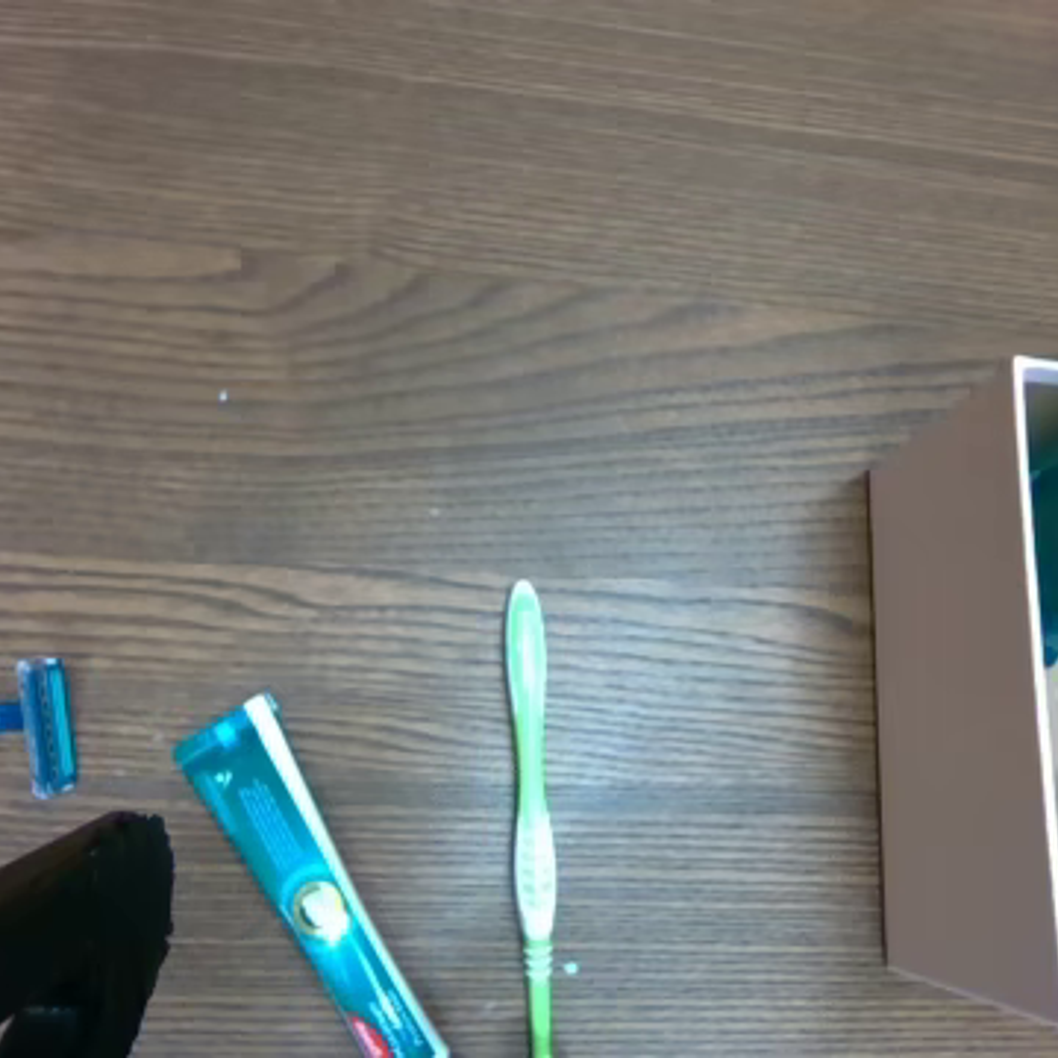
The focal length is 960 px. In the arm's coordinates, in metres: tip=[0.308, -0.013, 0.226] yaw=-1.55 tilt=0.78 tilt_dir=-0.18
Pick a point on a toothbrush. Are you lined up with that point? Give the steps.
Toothbrush: pixel (536, 862)
Spot straight below the gripper: (476, 841)
Gap right in the image ≈ 0.019 m
Gap up in the image ≈ -0.006 m
Image right, in the arm's axes = (cos(yaw), sin(yaw)) = (cos(-1.55), sin(-1.55)) = (0.021, -1.000)
Image up, in the arm's axes = (-sin(yaw), cos(yaw)) = (1.000, 0.021)
Move = gap right · image right + gap up · image up = 0.019 · (0.021, -1.000) + (-0.006) · (1.000, 0.021) = (-0.006, -0.019) m
Target = tip + move = (0.308, -0.013) + (-0.006, -0.019) = (0.302, -0.032) m
Length of the move = √((-0.006)² + (-0.019)²) = 0.01992 m
Lined up (within 0.02 m)? 0.01992 < 0.02, so yes
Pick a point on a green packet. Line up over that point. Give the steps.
Green packet: pixel (236, 759)
Spot straight below the gripper: (476, 841)
Gap right in the image ≈ -0.078 m
Gap up in the image ≈ 0.025 m
Image right, in the arm's axes = (cos(yaw), sin(yaw)) = (cos(-1.55), sin(-1.55)) = (0.021, -1.000)
Image up, in the arm's axes = (-sin(yaw), cos(yaw)) = (1.000, 0.021)
Move = gap right · image right + gap up · image up = -0.078 · (0.021, -1.000) + 0.025 · (1.000, 0.021) = (0.023, 0.079) m
Target = tip + move = (0.308, -0.013) + (0.023, 0.079) = (0.331, 0.066) m
Length of the move = √(0.023² + 0.079²) = 0.082 m
Lined up before moving (within 0.02 m)? 0.082 ≥ 0.02, so no
